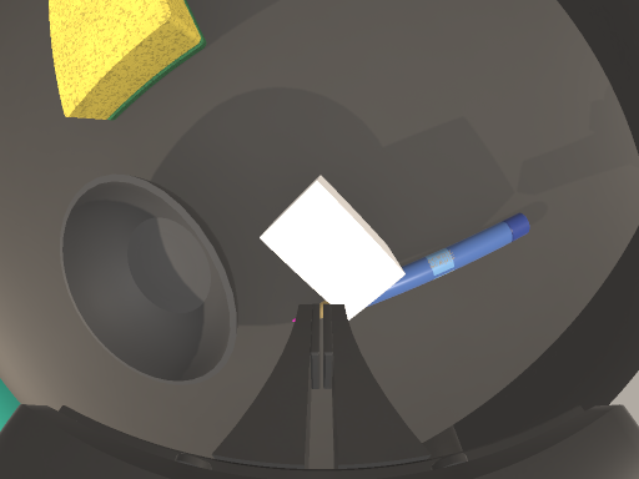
- Distance from camera to the block seen at (333, 248): does it exceed 0.04 metres? Return a boolean.
= true
- Now find how far the block seen at (333, 248) is from the marker seen at (456, 256). Measure in m. Number only.
= 0.067
- Compared with pixel (605, 195), is the sponge seen at (117, 50) farther from the camera? Return a boolean.
= false
- Which is closer: pixel (245, 122), pixel (157, 8)?
= pixel (157, 8)
- Let me know the depth of the marker seen at (456, 256). Measure in m. Number only.
= 0.120
